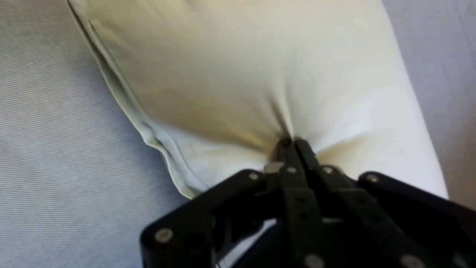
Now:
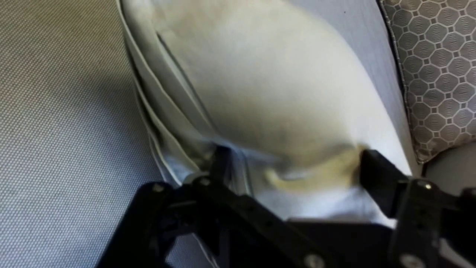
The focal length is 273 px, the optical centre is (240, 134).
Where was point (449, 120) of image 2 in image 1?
out of view
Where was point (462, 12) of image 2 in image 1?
out of view
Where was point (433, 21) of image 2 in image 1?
out of view
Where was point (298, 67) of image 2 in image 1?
out of view
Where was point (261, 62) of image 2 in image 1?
out of view
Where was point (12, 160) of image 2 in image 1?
[66, 76]
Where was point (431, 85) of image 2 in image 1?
out of view
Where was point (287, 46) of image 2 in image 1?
out of view
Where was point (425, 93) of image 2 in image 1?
out of view
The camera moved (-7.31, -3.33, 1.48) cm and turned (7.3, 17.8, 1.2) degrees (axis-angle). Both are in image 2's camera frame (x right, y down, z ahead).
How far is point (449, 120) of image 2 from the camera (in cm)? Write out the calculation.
Match in image 1: out of view, so can't triangulate
Depth ≈ 72.6 cm
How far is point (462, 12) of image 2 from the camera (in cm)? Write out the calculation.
Match in image 1: out of view, so can't triangulate
Depth ≈ 68.8 cm
